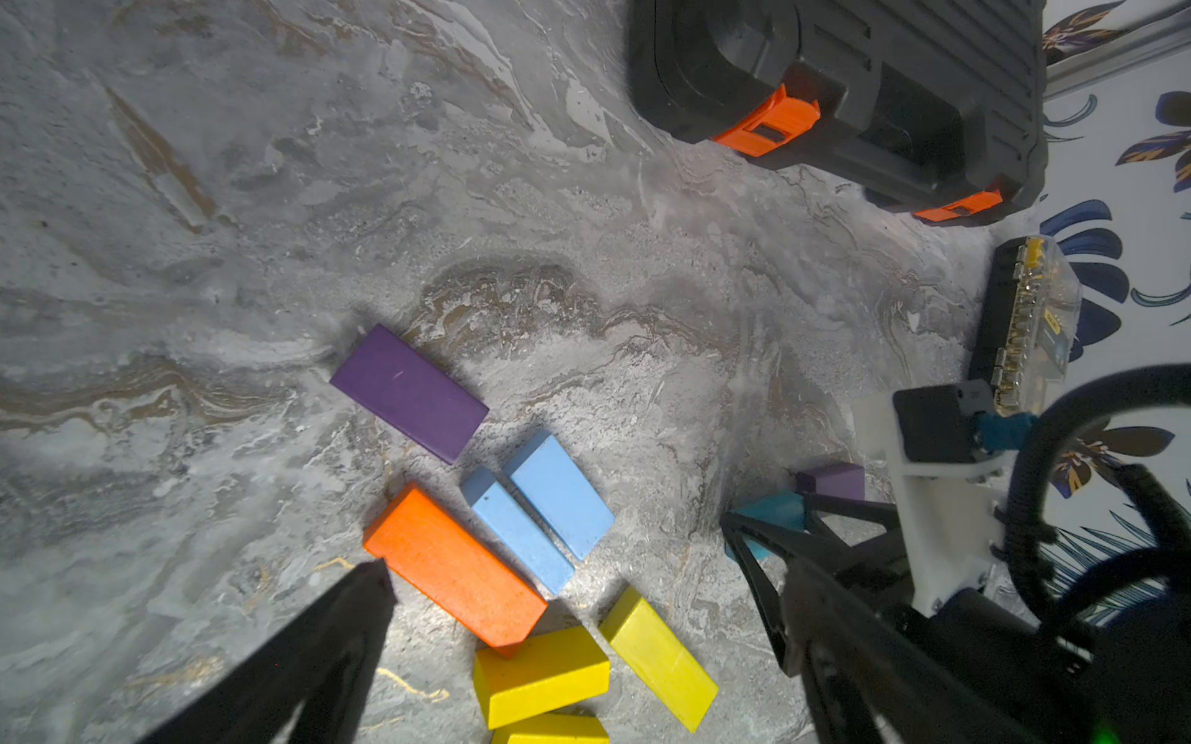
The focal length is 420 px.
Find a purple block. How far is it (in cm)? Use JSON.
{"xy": [391, 380], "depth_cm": 17.4}
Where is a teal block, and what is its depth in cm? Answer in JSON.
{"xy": [779, 509], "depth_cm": 27.9}
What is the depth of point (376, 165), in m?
0.19
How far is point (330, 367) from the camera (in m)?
0.18
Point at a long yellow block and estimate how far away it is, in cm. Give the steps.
Pixel: (655, 655)
Edge pixels: (640, 678), (680, 643)
Size in the image = √((680 − 640)² + (678 − 643)²) = 53 px
Real size ≈ 2.9 cm
Distance = focal length × real size ÷ size in the image = 420 × 2.9 ÷ 53 = 23.0 cm
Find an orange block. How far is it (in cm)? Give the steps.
Pixel: (428, 549)
Edge pixels: (384, 511), (525, 637)
Size in the image = √((525 − 384)² + (637 − 511)²) = 189 px
Real size ≈ 8.9 cm
Distance = focal length × real size ÷ size in the image = 420 × 8.9 ÷ 189 = 19.8 cm
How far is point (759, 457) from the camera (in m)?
0.29
